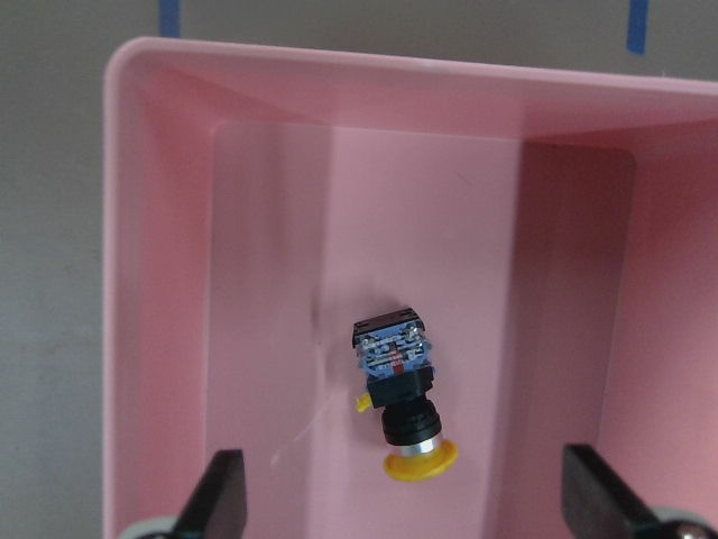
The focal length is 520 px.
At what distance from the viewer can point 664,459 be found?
0.245 meters

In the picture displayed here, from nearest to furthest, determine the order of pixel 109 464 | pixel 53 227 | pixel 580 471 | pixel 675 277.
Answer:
1. pixel 580 471
2. pixel 109 464
3. pixel 675 277
4. pixel 53 227

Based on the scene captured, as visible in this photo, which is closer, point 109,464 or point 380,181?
point 109,464

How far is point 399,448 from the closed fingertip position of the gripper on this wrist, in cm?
9.6

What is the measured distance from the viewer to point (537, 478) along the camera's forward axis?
0.291m

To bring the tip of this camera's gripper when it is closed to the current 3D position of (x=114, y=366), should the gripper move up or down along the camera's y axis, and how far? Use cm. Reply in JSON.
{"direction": "up", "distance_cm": 2.6}

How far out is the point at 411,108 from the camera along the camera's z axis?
211mm

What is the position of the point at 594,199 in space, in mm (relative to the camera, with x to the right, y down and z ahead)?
(122, -38, 272)

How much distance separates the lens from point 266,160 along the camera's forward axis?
0.260 metres

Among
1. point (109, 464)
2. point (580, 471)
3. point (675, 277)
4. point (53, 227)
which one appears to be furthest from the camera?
point (53, 227)

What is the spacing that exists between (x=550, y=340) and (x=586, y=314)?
0.077 feet

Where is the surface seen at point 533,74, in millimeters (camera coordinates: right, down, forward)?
(54, -62, 163)

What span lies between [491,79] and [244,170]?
0.452ft

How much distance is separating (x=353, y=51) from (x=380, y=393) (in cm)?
16.9

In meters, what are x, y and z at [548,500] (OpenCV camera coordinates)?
(0.106, 0.129, 0.293)

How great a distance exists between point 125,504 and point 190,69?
0.509 ft

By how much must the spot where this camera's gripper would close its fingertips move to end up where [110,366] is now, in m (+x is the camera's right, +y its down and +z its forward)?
(-0.095, -0.026, 0.012)

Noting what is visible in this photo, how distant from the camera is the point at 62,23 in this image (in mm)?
250

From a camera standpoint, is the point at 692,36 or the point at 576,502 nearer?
the point at 576,502

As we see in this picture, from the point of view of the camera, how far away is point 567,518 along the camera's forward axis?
0.468ft

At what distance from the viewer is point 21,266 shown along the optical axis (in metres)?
0.264

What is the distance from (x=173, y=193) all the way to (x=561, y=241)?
19.3 centimetres

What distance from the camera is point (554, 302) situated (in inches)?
10.94

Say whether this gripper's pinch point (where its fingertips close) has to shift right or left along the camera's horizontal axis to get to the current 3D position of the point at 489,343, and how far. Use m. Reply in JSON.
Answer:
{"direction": "right", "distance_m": 0.057}

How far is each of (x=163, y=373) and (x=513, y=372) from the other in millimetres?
178

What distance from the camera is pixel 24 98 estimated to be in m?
0.254
